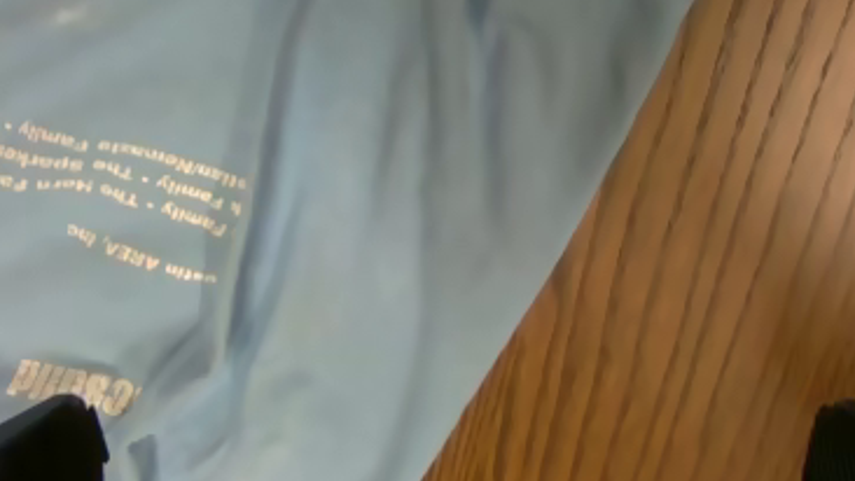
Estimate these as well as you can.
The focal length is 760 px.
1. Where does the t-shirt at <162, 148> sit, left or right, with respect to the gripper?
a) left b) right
a
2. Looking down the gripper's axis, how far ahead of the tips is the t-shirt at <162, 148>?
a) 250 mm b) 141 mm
b
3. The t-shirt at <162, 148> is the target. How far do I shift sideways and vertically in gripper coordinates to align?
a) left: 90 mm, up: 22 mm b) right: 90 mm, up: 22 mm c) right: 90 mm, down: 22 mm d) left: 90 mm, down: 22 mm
d
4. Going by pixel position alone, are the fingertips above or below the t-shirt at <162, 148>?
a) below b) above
a
